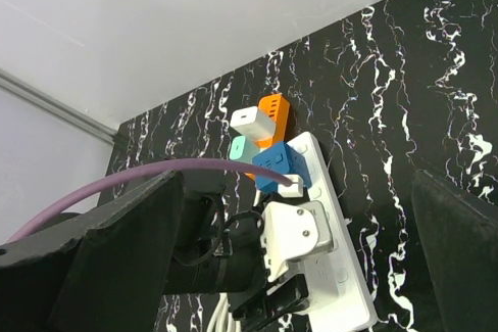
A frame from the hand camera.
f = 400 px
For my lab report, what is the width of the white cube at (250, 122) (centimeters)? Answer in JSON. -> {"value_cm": 7.4}
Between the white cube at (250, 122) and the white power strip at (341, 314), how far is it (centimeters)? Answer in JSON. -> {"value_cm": 31.8}
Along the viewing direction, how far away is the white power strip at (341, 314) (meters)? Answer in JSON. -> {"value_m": 0.479}
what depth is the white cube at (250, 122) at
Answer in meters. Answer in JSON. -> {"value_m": 0.651}
